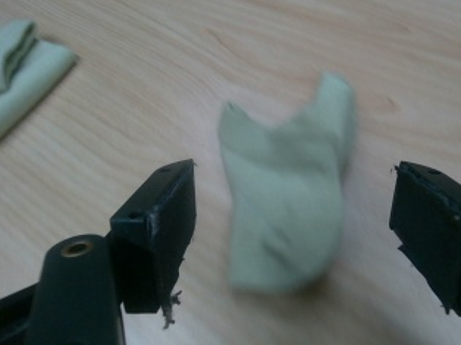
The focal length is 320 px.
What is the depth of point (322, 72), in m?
0.20
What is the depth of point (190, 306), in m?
0.14
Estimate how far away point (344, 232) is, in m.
0.15
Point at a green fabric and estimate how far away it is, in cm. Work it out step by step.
Location: (285, 160)
Edges: (230, 188), (340, 180)
Span in the image = sqrt((340 - 230)^2 + (188 - 180)^2) = 110 px
Actual span: about 5.4 cm
Distance = focal length * actual span / span in the image = 320 * 5.4 / 110 = 15.7 cm
